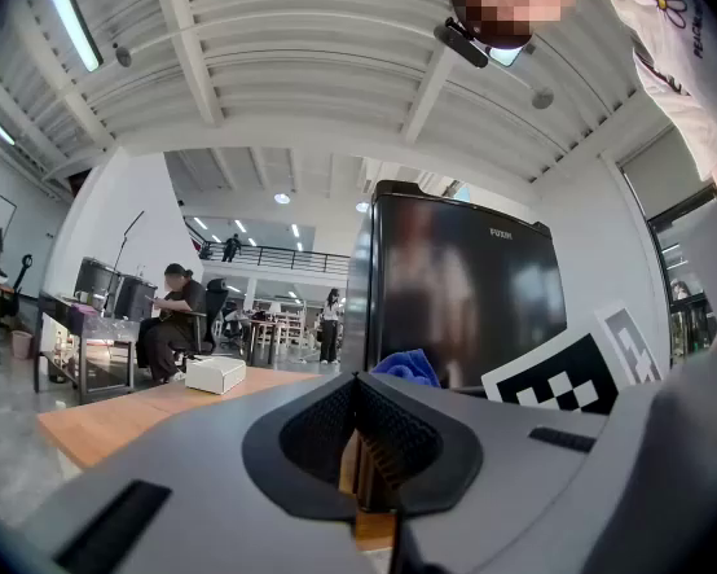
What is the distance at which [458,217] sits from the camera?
0.892 feet

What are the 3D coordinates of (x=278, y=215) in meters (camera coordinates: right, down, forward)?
(-2.364, -2.110, 5.335)

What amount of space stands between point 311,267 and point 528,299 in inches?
217.98

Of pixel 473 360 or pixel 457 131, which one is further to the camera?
pixel 457 131

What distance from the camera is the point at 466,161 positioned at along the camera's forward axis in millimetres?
1762

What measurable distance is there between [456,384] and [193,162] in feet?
22.256

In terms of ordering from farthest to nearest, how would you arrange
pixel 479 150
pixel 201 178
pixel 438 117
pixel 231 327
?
pixel 201 178 → pixel 231 327 → pixel 479 150 → pixel 438 117

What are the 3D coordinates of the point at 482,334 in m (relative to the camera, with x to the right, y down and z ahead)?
(0.168, 0.066, 0.239)

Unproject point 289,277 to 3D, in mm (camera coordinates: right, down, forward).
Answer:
(-1977, -252, 5385)

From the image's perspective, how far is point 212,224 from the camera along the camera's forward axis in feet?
17.121

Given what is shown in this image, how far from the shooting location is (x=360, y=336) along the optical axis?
0.893 feet

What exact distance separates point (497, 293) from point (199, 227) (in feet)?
24.634

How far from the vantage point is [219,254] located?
211.37 inches

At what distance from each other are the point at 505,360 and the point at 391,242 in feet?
0.776

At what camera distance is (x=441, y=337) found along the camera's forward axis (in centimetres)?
23.1

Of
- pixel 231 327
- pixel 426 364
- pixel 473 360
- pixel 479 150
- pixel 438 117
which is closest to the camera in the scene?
pixel 426 364

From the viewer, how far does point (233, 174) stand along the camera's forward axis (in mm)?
4440

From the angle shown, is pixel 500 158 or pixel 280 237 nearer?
pixel 500 158

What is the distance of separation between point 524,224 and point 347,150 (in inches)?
71.10

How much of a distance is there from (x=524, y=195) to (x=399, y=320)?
3029 millimetres

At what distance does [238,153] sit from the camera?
3774 millimetres

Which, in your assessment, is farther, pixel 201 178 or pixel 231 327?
pixel 201 178

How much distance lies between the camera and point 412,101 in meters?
1.285
